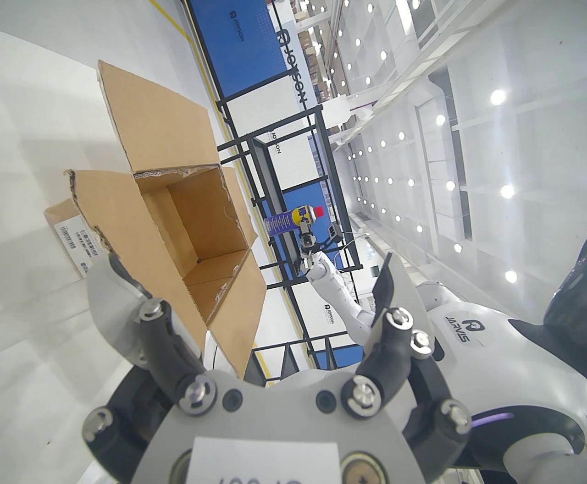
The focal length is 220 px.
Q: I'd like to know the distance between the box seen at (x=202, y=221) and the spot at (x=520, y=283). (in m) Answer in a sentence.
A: It's about 5.58 m.
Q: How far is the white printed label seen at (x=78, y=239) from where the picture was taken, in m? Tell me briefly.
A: 0.29 m, roughly.
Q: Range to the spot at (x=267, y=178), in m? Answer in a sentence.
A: The spot at (x=267, y=178) sits about 1.14 m away.
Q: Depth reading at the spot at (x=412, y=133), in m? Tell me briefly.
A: Close to 4.64 m.
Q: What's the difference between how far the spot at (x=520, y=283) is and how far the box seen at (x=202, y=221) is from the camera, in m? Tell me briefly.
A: About 3.11 m further away.
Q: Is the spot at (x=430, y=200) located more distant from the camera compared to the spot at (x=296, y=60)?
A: Yes.
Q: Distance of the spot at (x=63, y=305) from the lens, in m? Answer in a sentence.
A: It's about 0.28 m away.
